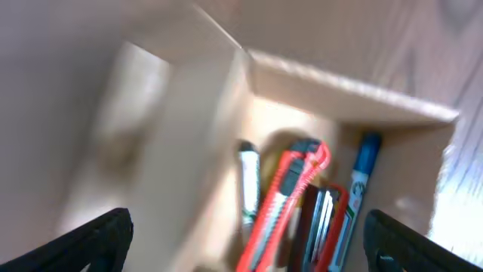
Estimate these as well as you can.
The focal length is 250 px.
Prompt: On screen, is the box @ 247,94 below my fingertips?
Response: no

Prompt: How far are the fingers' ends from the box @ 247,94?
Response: about 168 mm

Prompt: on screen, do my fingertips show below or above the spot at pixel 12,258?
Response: above

